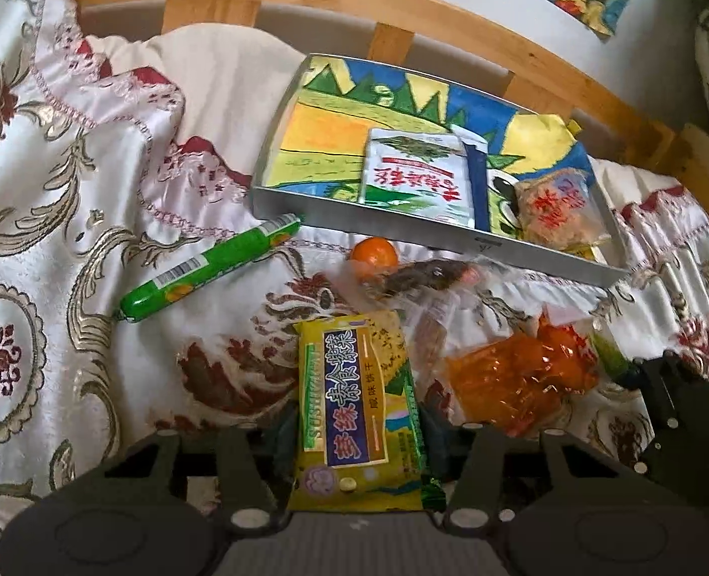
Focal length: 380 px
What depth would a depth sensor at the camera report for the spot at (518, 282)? Around 28 cm.
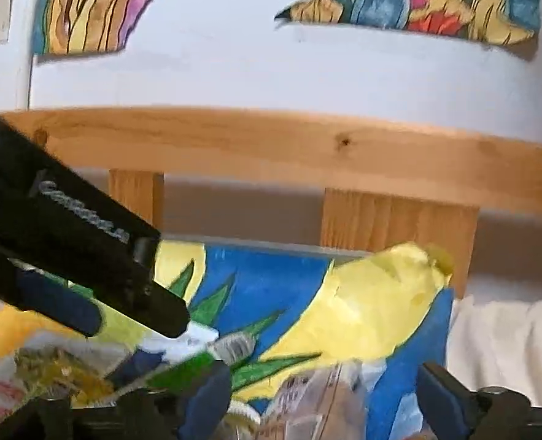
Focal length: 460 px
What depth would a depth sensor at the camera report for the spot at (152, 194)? Around 37 cm.
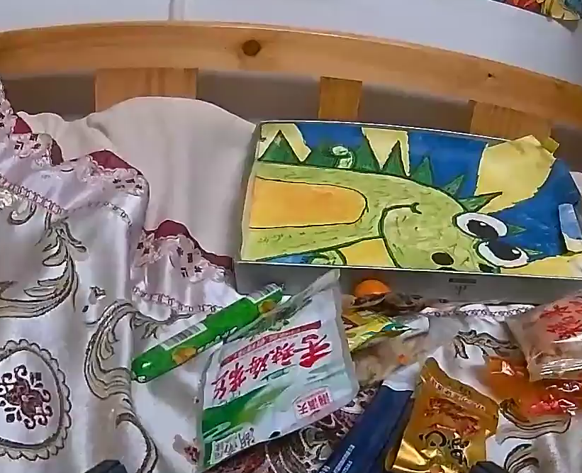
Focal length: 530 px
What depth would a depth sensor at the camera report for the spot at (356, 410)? Around 31 cm.
